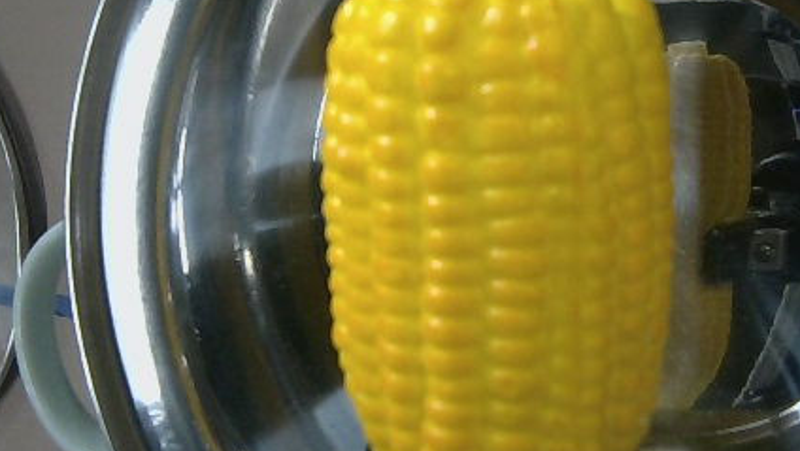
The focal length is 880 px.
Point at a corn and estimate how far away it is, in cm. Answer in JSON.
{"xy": [497, 155], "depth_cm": 11.0}
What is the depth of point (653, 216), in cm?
11.7
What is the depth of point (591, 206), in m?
0.110
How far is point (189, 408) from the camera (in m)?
0.206
